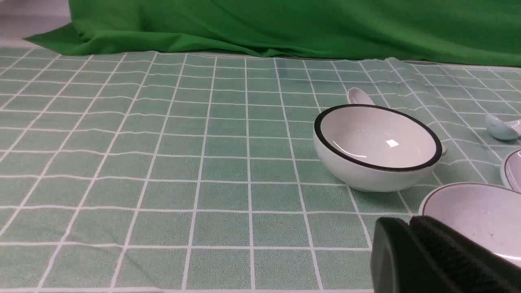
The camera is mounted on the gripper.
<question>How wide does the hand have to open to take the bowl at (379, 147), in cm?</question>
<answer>11 centimetres, roughly.</answer>
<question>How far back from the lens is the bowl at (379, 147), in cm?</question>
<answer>38 centimetres from the camera.</answer>
